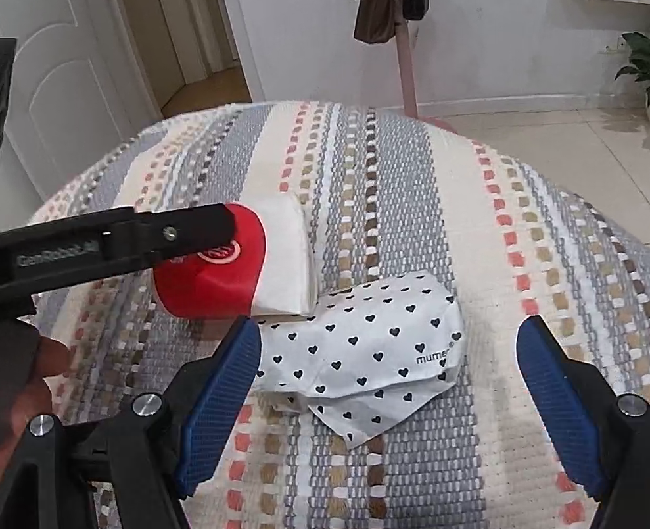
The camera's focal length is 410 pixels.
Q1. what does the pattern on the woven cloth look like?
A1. it has stripes in grey and cream, with rows of little red, tan and dark brown dashes.

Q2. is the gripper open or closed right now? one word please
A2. open

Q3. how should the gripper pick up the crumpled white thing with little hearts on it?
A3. gently, with a light pinch

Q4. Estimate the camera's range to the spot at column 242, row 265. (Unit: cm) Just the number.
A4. 17.9

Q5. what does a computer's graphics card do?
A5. it handles drawing images and video so they can be shown on the screen.

